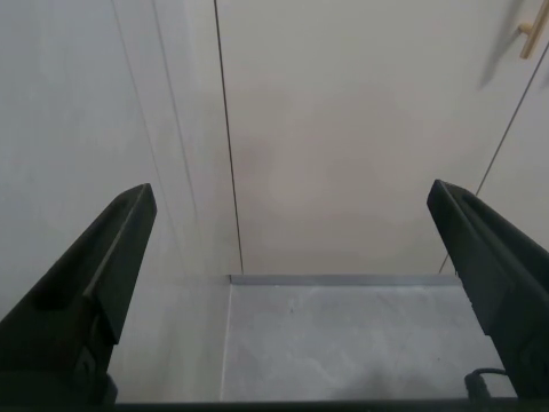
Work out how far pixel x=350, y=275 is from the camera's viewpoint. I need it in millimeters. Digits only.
764
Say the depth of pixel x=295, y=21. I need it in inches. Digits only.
16.1
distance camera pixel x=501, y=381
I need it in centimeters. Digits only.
70.3
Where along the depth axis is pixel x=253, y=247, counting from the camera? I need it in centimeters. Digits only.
69.1
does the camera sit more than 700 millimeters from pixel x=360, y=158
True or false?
False.
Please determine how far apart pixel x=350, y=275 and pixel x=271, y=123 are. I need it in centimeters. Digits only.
39.8
